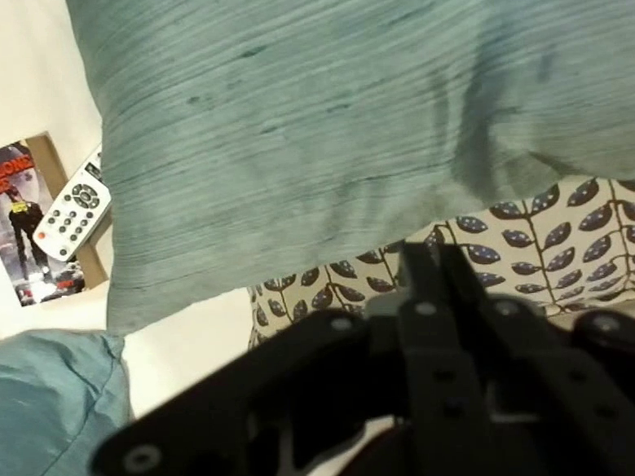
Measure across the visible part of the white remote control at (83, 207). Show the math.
Physical span ≈ 4.9 cm
Edge pixels: (60, 192), (101, 219)
Span in pixels = √((101 - 60)² + (219 - 192)²) = 49 px
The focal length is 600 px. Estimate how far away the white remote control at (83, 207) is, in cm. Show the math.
Distance from the camera = focal length × physical span / span in pixels = 600 × 4.9 / 49 = 60.0 cm
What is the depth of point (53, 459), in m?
0.62
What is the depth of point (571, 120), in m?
0.19
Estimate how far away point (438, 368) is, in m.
0.10
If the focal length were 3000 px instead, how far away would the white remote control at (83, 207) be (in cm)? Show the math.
Distance from the camera = focal length × physical span / span in pixels = 3000 × 4.9 / 49 = 300.0 cm
